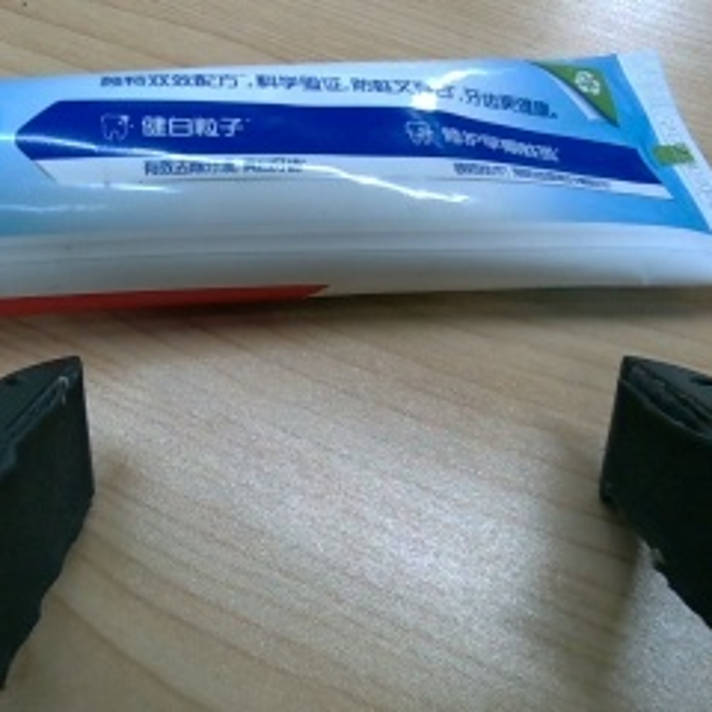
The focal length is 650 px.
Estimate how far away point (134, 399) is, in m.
0.112
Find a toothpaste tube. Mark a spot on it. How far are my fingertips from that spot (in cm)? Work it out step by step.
Where the fingertips would meet: pixel (340, 392), depth ≈ 11.2 cm
Toothpaste tube: pixel (173, 185), depth ≈ 9.9 cm
Ahead = object depth - fingertip depth = 9.9 - 11.2 = -1.3 cm
Right of the fingertips ≈ -2.7 cm
Down from the fingertips ≈ -3.3 cm
Distance = √(ahead² + right² + down²) = √((-1.3)² + (-2.7)² + (-3.3)²) = 4.5 cm
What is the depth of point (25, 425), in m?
0.072
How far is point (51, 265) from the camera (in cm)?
10.1
